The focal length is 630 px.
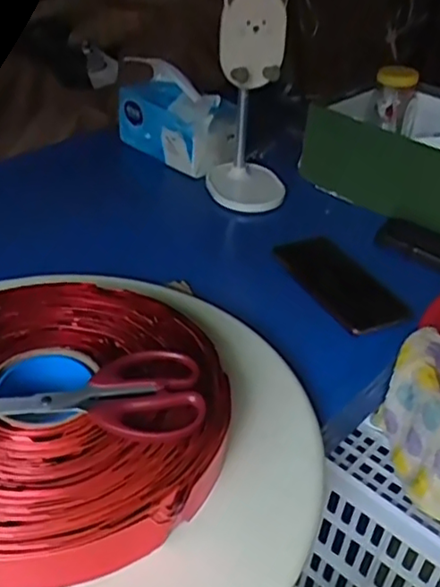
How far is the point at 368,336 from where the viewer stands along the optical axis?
61.1 centimetres

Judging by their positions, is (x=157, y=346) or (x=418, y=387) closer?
(x=157, y=346)

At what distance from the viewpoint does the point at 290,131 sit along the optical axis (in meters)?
1.019

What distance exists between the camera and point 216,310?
60.7 centimetres

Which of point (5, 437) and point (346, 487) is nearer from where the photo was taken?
point (5, 437)

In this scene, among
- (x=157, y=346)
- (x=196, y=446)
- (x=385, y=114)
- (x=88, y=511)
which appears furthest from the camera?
(x=385, y=114)

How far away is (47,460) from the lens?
408mm

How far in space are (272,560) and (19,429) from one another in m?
0.191

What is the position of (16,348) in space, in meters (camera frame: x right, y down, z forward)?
(-0.158, 0.043, 0.490)

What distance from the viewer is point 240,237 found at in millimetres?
869

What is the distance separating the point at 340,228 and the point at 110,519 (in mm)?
526

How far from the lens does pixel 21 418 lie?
42.6 centimetres

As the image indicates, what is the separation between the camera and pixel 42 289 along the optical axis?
0.543 m

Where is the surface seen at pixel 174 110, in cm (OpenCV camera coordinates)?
(-6.2, -25.1, 87.9)

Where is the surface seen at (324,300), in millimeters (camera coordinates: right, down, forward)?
(111, 7, 667)

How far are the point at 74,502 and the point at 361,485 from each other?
0.339 metres

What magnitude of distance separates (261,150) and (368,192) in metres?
0.170

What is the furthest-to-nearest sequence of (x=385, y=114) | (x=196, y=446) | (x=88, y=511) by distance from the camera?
1. (x=385, y=114)
2. (x=196, y=446)
3. (x=88, y=511)

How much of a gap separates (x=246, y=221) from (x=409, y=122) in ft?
1.142

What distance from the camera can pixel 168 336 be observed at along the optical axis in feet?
1.674

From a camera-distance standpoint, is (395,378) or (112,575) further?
(395,378)

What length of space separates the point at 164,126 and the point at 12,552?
66.1 cm

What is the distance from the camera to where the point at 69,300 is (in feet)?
1.775
